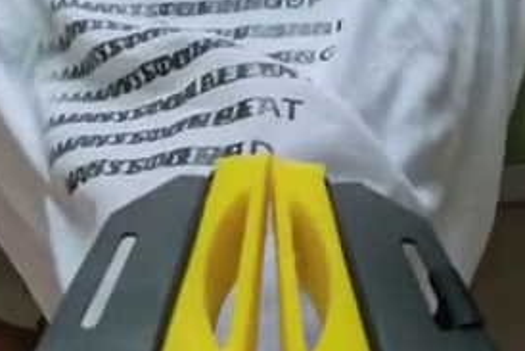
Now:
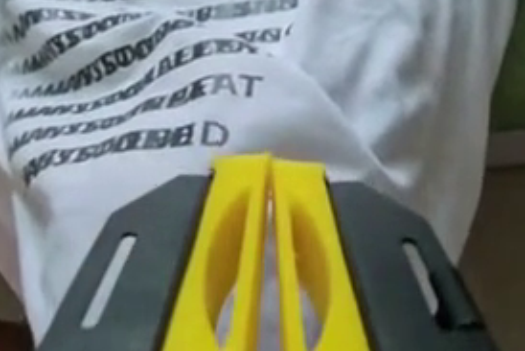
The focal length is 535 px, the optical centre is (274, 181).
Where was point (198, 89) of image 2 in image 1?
[244, 109]
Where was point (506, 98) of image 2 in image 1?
[520, 133]
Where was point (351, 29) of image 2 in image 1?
[384, 59]
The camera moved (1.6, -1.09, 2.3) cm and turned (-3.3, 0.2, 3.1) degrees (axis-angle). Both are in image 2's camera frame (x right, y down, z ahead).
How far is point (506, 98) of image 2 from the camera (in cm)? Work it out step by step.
Same point in image 1: (520, 133)
Lens distortion: too large to triangulate
Estimated depth ≈ 34.0 cm
